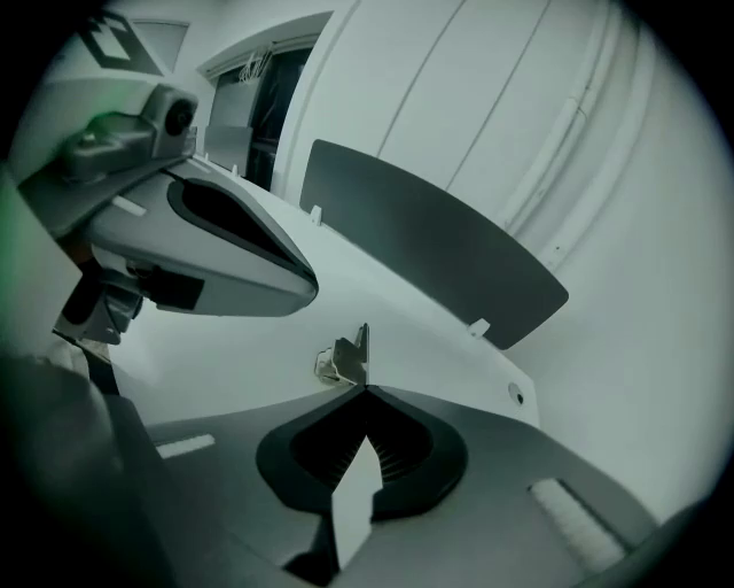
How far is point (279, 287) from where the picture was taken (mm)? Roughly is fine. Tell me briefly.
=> The camera is 70 millimetres from point (279, 287).
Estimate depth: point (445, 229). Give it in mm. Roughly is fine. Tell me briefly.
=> It's roughly 362 millimetres from the lens.
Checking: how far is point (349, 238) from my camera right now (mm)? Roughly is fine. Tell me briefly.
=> 505 millimetres from the camera.
